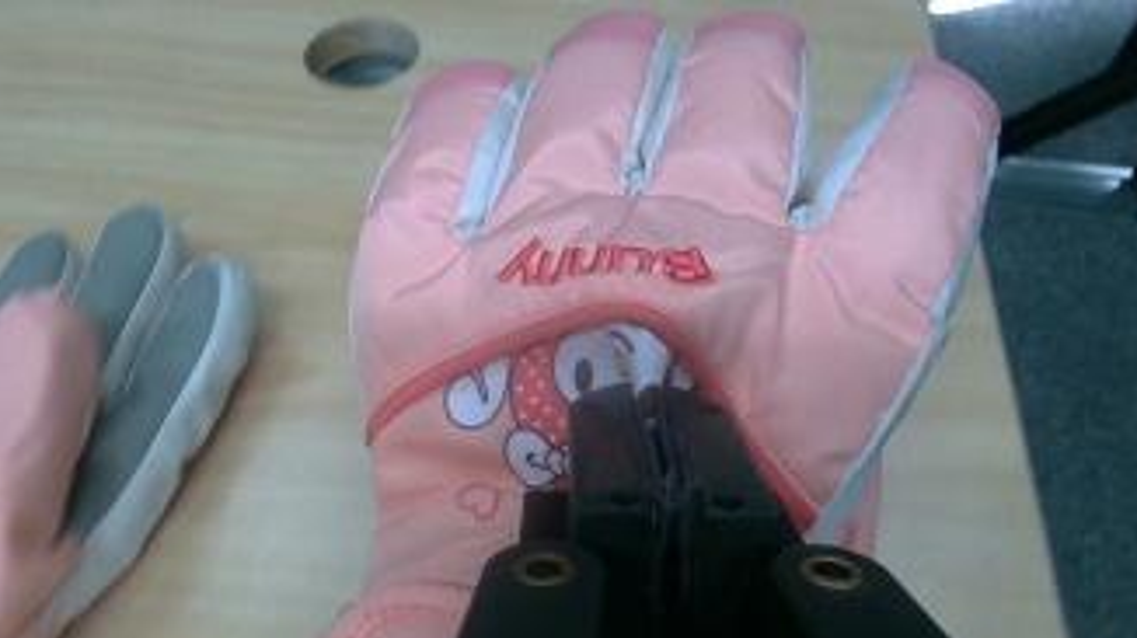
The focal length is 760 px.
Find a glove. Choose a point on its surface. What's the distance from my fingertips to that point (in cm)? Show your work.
Where the fingertips would meet: pixel (627, 462), depth: about 11.2 cm
Glove: pixel (612, 242), depth: about 13.8 cm
Forward = object depth - fingertip depth = 13.8 - 11.2 = 2.6 cm
Right of the fingertips: about -0.1 cm
Down from the fingertips: about -3.8 cm
Distance = sqrt(forward^2 + right^2 + down^2) = sqrt(2.6^2 + (-0.1)^2 + (-3.8)^2) = 4.6 cm
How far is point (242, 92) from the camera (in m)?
0.316
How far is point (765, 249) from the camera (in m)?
0.135
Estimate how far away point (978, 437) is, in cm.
23.4
